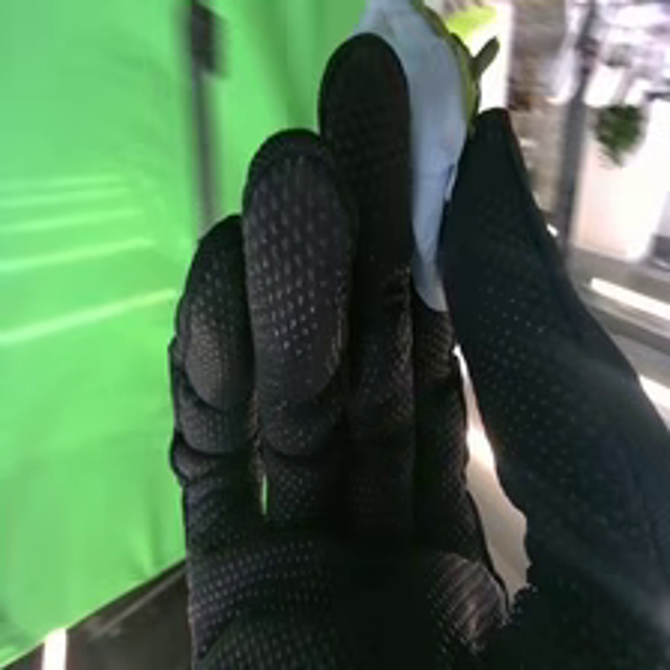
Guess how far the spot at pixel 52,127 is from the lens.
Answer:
I'd estimate 877 millimetres.
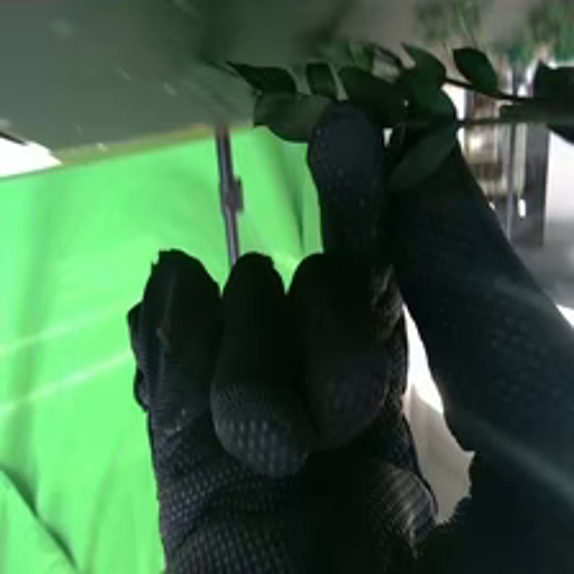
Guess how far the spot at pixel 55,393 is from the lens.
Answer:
I'd estimate 1083 millimetres.
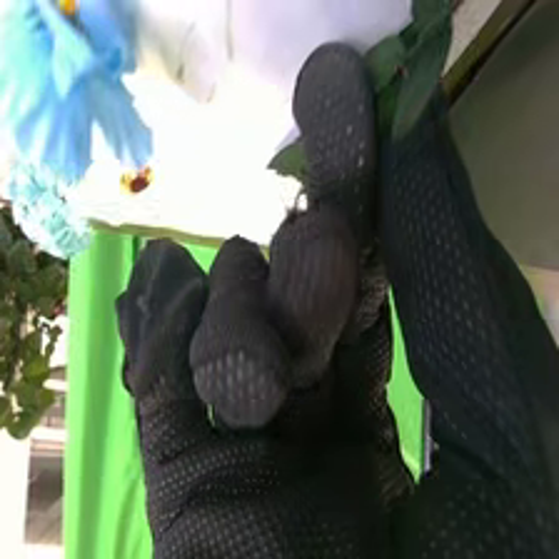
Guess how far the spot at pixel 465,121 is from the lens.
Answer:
I'd estimate 97 millimetres.
